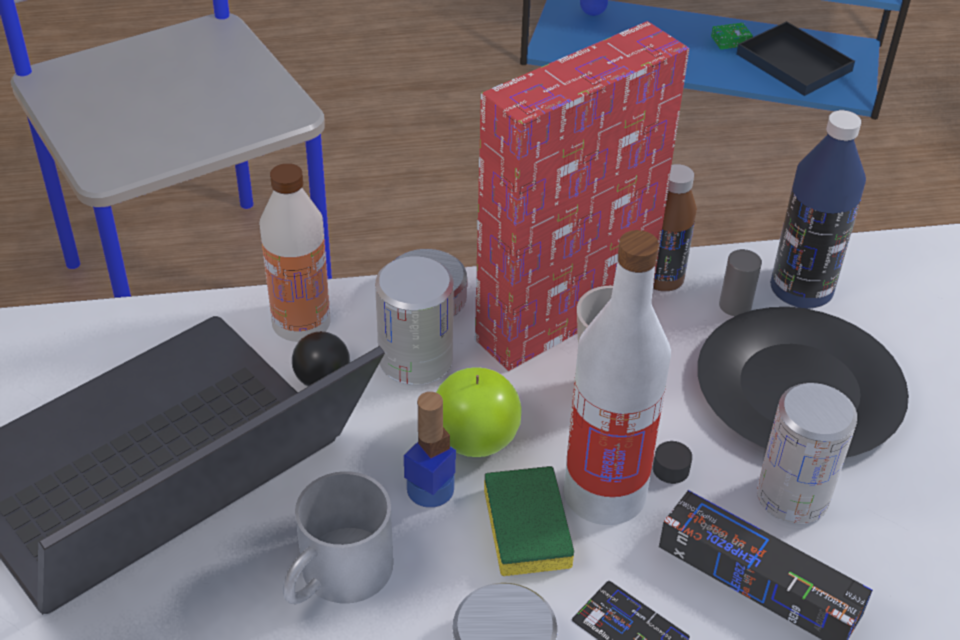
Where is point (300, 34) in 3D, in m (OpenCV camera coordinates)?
(-0.445, -0.708, 3.324)

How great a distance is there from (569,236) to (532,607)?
0.357 meters

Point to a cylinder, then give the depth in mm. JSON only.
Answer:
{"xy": [430, 417], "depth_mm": 1137}

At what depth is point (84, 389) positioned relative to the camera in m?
1.286

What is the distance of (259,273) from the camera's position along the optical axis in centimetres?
269.5

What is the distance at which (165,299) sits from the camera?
4.575 feet

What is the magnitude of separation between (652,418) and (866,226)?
6.149ft

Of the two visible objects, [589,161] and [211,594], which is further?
[589,161]

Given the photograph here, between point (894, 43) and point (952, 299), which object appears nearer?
point (952, 299)

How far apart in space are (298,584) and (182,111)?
1.347 metres

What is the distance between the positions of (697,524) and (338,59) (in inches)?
90.87

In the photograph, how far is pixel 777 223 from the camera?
2840mm

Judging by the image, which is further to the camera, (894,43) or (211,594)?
(894,43)

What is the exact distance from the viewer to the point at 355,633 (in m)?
1.113

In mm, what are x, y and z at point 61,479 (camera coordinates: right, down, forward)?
(-377, 144, 1206)

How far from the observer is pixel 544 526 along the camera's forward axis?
116.5cm

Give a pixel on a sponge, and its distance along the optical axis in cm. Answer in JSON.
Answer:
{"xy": [528, 521], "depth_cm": 116.9}

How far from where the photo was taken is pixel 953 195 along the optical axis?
2.920 m

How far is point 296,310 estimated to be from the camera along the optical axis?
1323 millimetres
